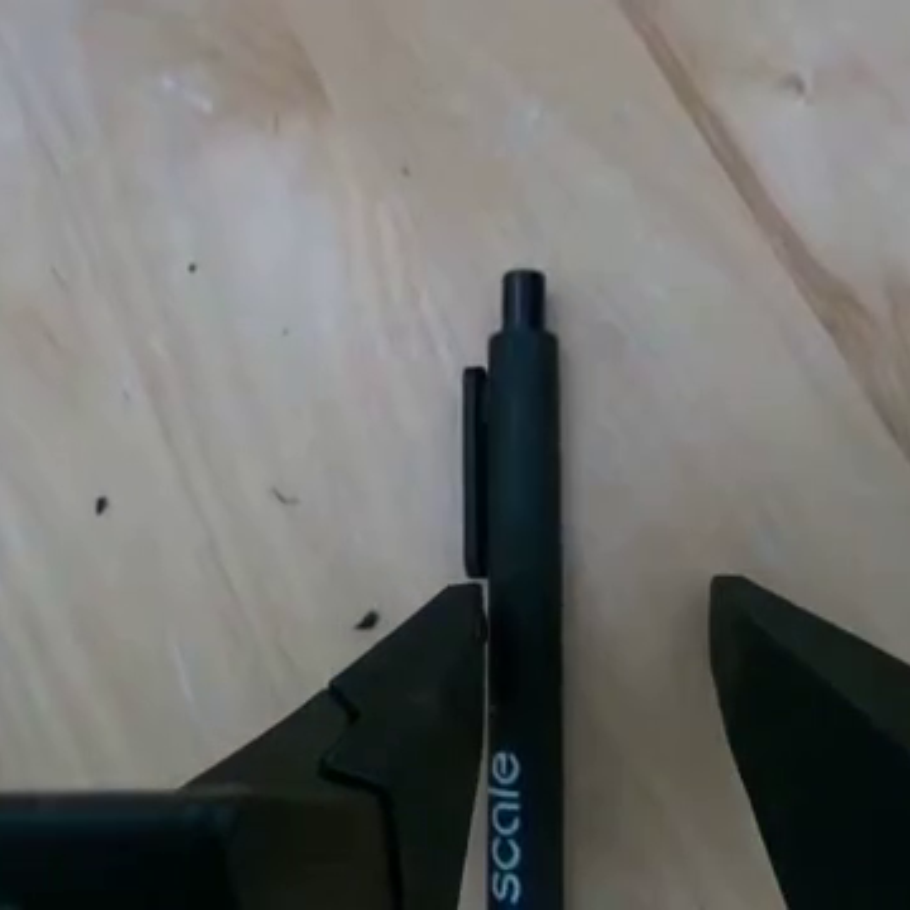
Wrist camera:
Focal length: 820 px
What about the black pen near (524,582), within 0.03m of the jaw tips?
yes
